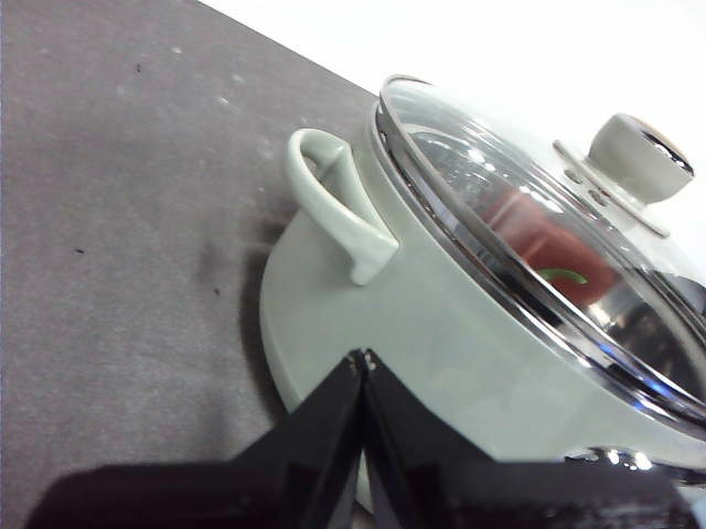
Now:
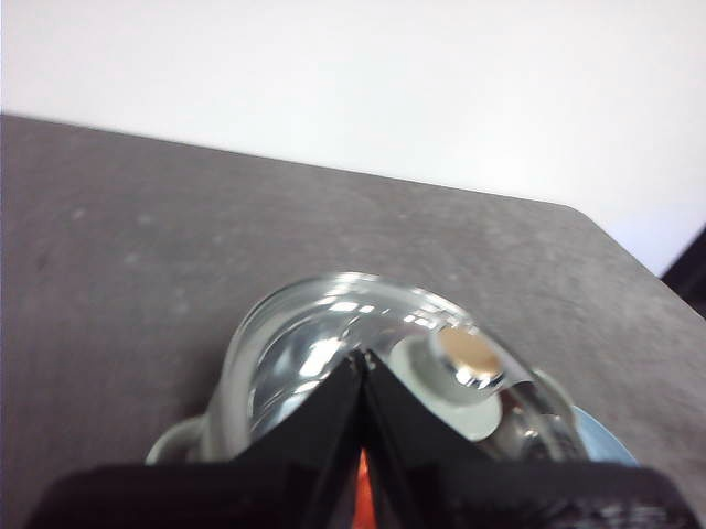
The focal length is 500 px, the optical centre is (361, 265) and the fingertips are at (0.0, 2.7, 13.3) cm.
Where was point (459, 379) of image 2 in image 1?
[664, 153]
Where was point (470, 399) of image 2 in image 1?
[667, 182]
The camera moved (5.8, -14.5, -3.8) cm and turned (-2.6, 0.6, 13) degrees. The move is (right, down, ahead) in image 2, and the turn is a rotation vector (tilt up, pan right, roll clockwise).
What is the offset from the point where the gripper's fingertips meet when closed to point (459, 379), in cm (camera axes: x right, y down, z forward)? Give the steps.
In image 1: (664, 153)
Lens distortion: small
With the camera's turn undone = (664, 153) rotated by (2.6, -0.6, -13) degrees = (625, 64)
Shift in y = 64 - 379 = -315 px
Pixels from centre = 64 - 265 = -201 px
Depth = (focal length * move down - pixels from centre * move ahead) / shift = (500 * (-14.5) - (-201) * (-3.8)) / (-315) = (-7250 - 763.8) / (-315) = -8013.8 / (-315) = 25.4 cm
Right of the camera = (x - centre x) * depth / focal length = (459 - 361) * 25.4 / 500 = 5.0 cm
Down from the camera = (y - centre y) * depth / focal length = (379 - 265) * 25.4 / 500 = 5.8 cm
Offset = (right, down, depth) - fingertips = (5.0, 5.8, 25.4) - (0.0, 2.7, 13.3) = (5.0, 3.1, 12.1) cm
Between the fingers? no
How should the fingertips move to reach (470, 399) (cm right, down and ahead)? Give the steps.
In image 1: (667, 182)
Lens distortion: small
With the camera's turn undone = (667, 182) rotated by (2.6, -0.6, -13) degrees = (634, 92)
Shift in y = 92 - 399 = -307 px
Pixels from centre = 92 - 265 = -173 px
Depth = (focal length * move down - pixels from centre * move ahead) / shift = (500 * (-14.5) - (-173) * (-3.8)) / (-307) = (-7250 - 657.4) / (-307) = -7907.4 / (-307) = 25.8 cm
Right of the camera = (x - centre x) * depth / focal length = (470 - 361) * 25.8 / 500 = 5.6 cm
Down from the camera = (y - centre y) * depth / focal length = (399 - 265) * 25.8 / 500 = 6.9 cm
Offset = (right, down, depth) - fingertips = (5.6, 6.9, 25.8) - (0.0, 2.7, 13.3) = (5.6, 4.2, 12.5) cm
Between the fingers? no
